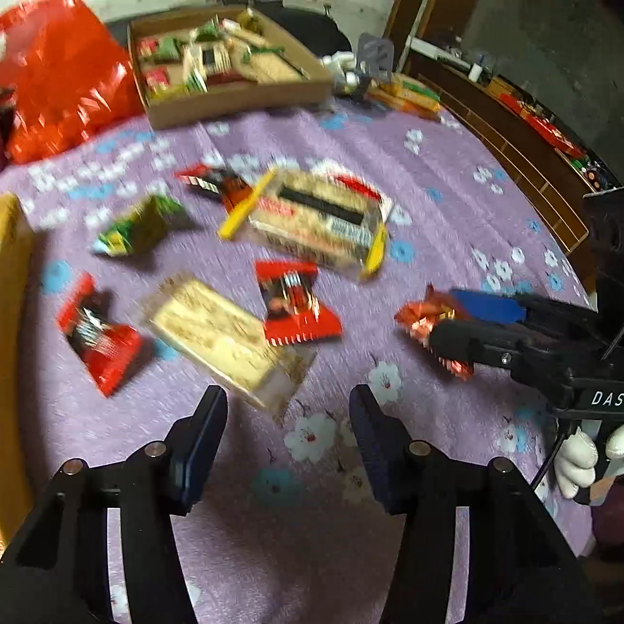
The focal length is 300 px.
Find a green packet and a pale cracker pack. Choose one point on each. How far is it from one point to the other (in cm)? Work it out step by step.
Green packet: pixel (135, 228), depth ≈ 14.3 cm
Pale cracker pack: pixel (226, 336), depth ≈ 13.9 cm
Offset across the image ≈ 8.0 cm
Depth offset = 14.3 - 13.9 = 0.4 cm
Straight-line distance = √(offset across the image² + depth offset²) = √(8.0² + 0.4²) = 8.0 cm
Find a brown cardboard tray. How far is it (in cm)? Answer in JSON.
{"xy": [226, 101], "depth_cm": 22.6}
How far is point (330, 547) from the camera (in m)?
0.106
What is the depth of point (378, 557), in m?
0.105
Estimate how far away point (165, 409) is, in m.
0.126
